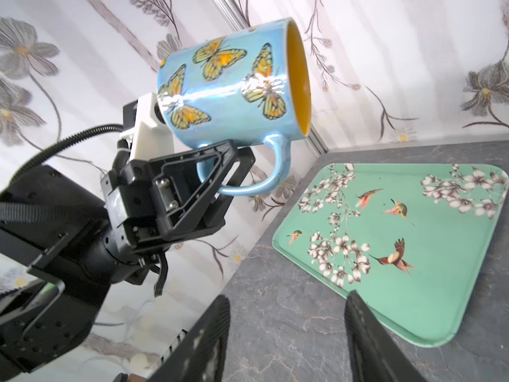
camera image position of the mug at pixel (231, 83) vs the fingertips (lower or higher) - Higher
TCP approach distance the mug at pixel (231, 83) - 0.10 meters
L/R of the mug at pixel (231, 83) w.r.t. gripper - Left
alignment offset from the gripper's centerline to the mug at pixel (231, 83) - 0.04 meters left, then 0.08 meters up
